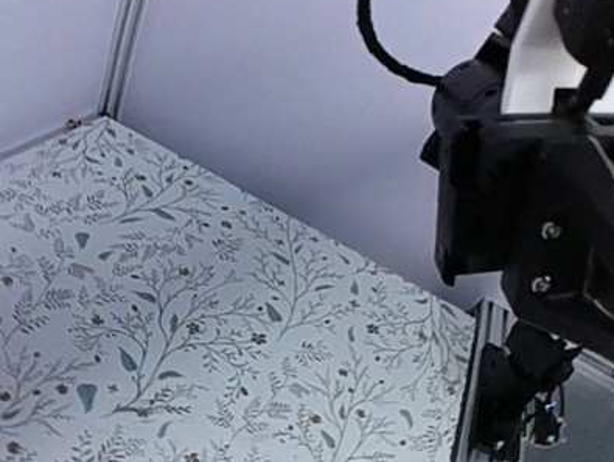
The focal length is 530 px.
camera distance difference the spot at pixel x=17, y=137 vs the spot at pixel x=613, y=185	58.9 centimetres.
the spot at pixel x=515, y=246 observed depth	17.4 centimetres.
depth of the spot at pixel x=78, y=10	70.7 centimetres.
closer: the spot at pixel x=411, y=217 or the spot at pixel x=24, y=64	The spot at pixel x=24, y=64.
the spot at pixel x=177, y=245 range from camera	67.1 centimetres.
